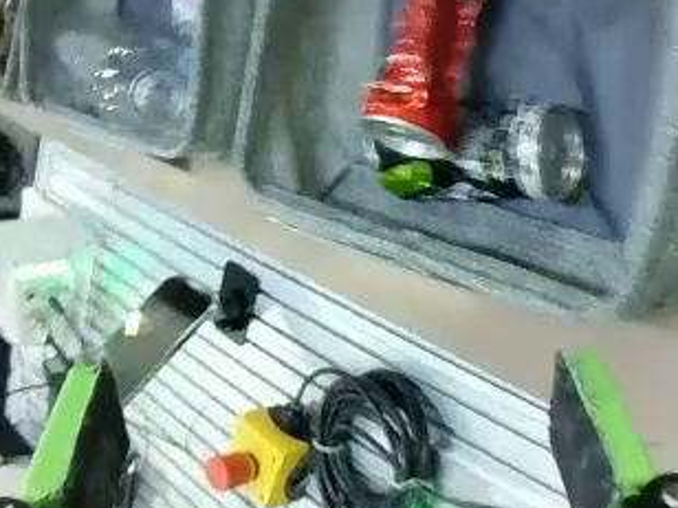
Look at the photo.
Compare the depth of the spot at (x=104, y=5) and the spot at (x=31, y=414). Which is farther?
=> The spot at (x=31, y=414) is more distant.
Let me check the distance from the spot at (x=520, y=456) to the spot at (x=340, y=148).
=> Roughly 29.7 cm.
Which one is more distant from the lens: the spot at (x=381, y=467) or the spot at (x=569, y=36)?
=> The spot at (x=381, y=467), by depth.
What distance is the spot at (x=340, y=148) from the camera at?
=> The depth is 56.1 cm.
